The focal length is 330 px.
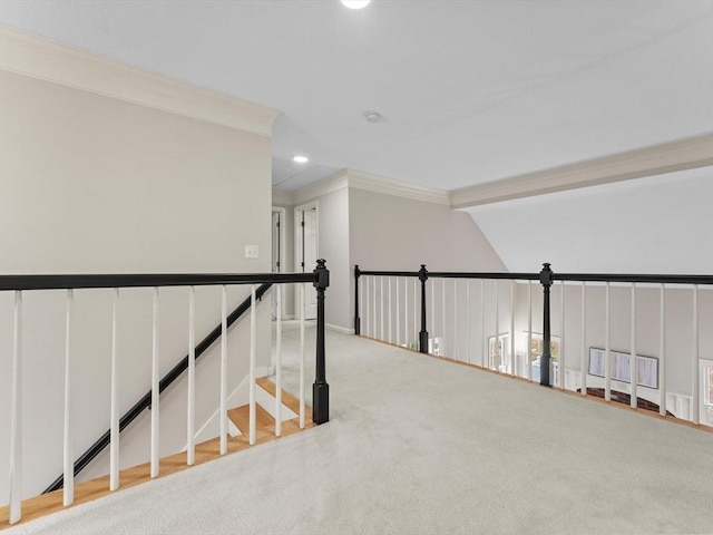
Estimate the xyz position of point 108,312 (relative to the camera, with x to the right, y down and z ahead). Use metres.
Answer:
(-1.72, 0.31, 2.29)

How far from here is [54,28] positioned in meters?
1.94

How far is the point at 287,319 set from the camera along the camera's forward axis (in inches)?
236

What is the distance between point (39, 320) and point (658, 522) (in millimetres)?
3219

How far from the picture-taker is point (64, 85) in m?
2.18

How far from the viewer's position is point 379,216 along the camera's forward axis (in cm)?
503

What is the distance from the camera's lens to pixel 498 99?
2770 millimetres

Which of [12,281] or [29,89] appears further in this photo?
[29,89]

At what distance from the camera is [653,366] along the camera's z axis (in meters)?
6.42

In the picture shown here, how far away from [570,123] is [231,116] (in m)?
3.15

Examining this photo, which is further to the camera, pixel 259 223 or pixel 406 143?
pixel 406 143

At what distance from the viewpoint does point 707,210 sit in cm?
415

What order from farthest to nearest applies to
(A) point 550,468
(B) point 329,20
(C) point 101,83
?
(C) point 101,83 → (B) point 329,20 → (A) point 550,468

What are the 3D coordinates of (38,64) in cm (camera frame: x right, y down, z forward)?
(-201, -129, 209)

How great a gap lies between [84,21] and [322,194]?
11.4 ft

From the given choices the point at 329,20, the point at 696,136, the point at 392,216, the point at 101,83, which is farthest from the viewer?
the point at 392,216

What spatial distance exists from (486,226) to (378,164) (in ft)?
10.7

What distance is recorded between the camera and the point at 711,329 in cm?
572

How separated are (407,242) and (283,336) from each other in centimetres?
243

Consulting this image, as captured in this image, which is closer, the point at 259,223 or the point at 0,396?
the point at 0,396

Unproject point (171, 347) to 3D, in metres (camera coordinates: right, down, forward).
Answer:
(-1.43, 0.61, 2.55)

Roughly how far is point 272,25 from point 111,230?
174cm

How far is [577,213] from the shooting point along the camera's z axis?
17.0ft
